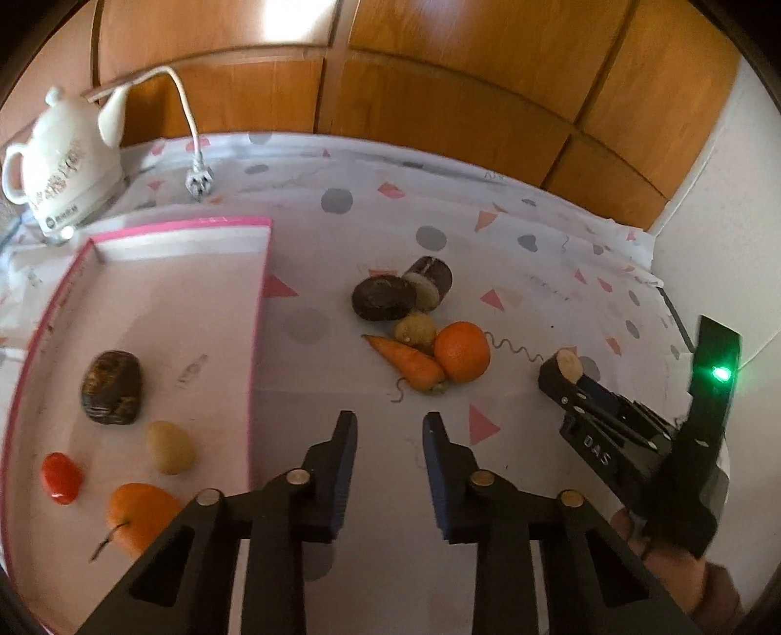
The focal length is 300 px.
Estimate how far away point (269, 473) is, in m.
0.132
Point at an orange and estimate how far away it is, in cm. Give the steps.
Location: (462, 358)
Opposite edges: (446, 326), (479, 376)
Apparent size = sqrt((479 - 446)**2 + (376 - 326)**2) = 60 px
Real size ~ 3.8 cm
Depth = focal length * real size / apparent size = 300 * 3.8 / 60 = 19.0 cm
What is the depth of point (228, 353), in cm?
16.0
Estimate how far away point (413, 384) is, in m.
0.180
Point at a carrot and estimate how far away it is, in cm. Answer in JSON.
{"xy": [407, 364], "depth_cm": 18.0}
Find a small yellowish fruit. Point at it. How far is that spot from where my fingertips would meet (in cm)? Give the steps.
Where the fingertips would meet: pixel (387, 418), depth ~ 13.1 cm
Small yellowish fruit: pixel (415, 330), depth ~ 18.9 cm
Ahead = object depth - fingertip depth = 18.9 - 13.1 = 5.8 cm
Right of the fingertips ~ 1.7 cm
Down from the fingertips ~ -4.1 cm
Straight-line distance = sqrt(ahead**2 + right**2 + down**2) = sqrt(5.8**2 + 1.7**2 + (-4.1)**2) = 7.3 cm
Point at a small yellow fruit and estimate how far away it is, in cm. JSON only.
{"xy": [170, 447], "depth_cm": 10.6}
